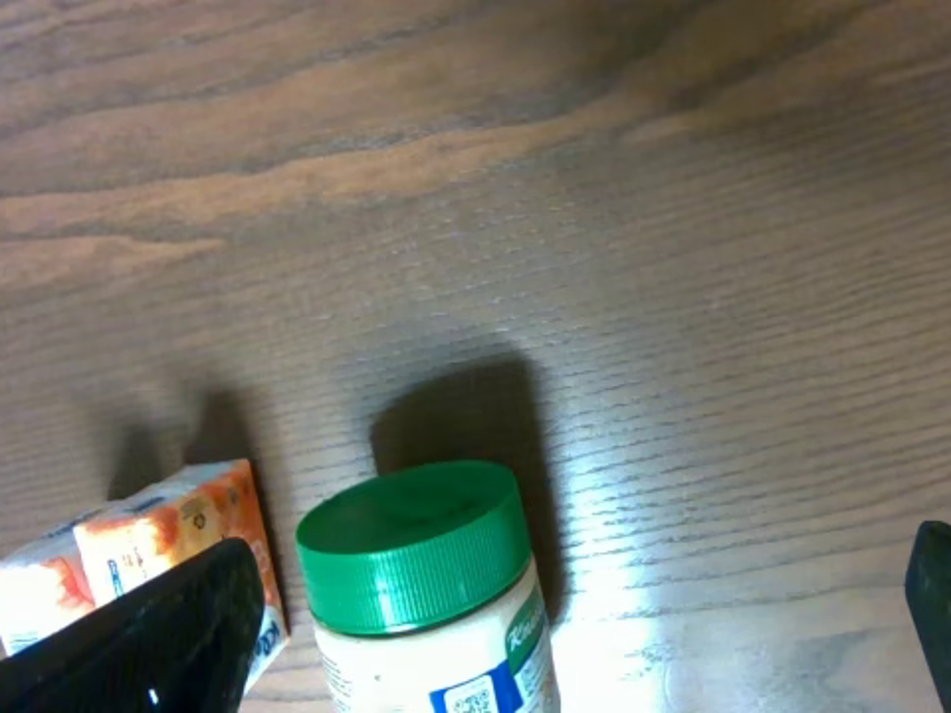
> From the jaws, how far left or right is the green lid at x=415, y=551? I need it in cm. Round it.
4cm to the left
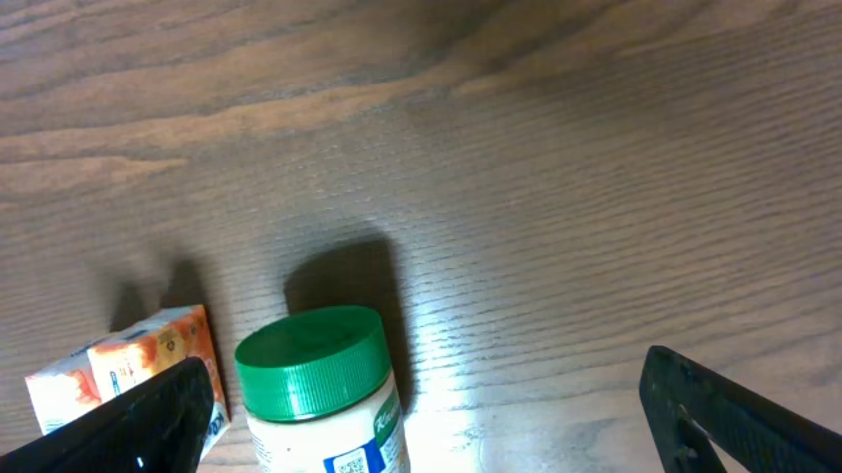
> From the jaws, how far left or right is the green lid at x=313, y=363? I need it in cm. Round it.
4cm to the left
